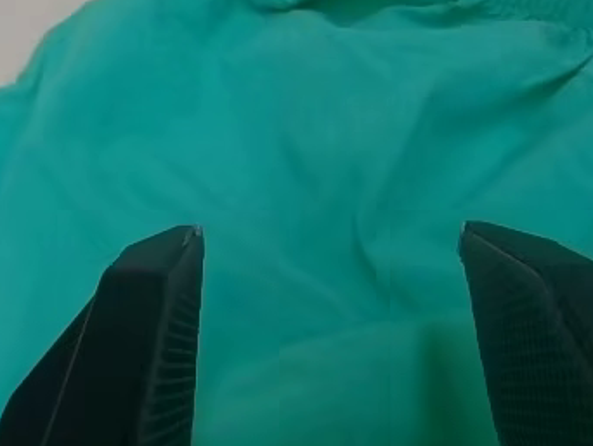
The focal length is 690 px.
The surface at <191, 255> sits 93 millimeters from the camera.
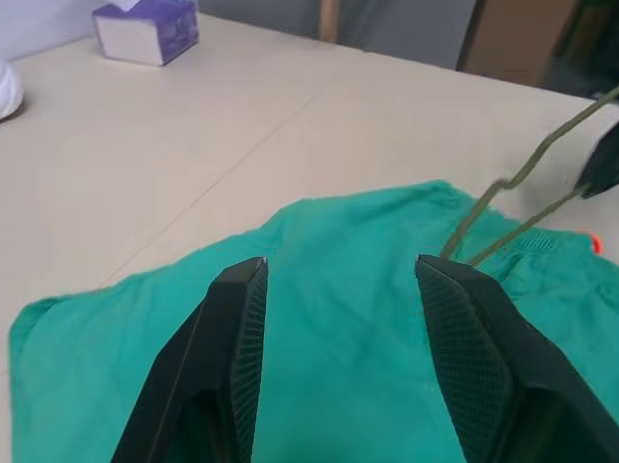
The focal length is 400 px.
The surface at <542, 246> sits 291 millimeters from the camera.
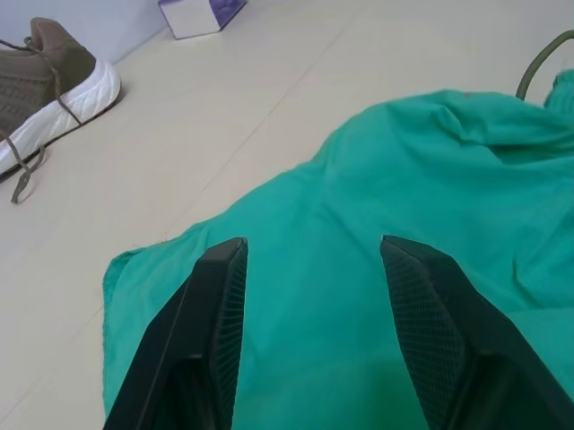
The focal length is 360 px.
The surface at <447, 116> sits 210 millimeters from the camera.
